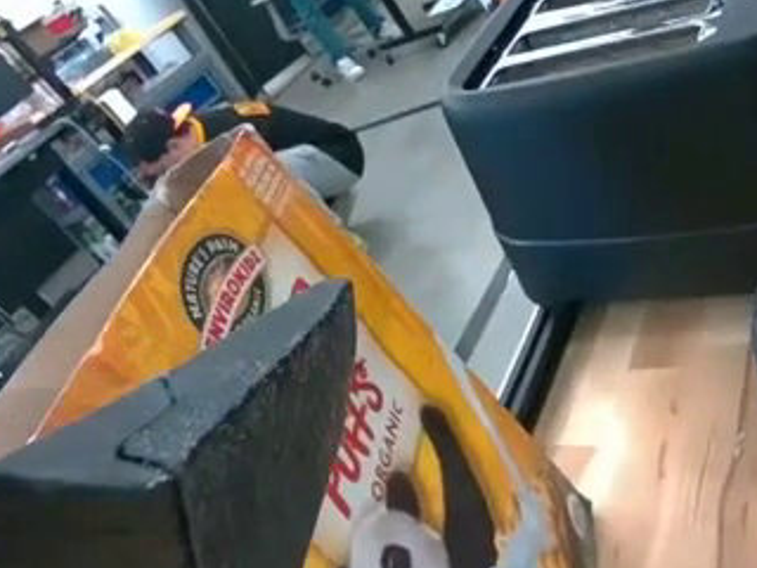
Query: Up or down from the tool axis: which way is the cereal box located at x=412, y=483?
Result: down
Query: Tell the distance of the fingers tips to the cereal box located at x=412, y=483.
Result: around 0.203 m
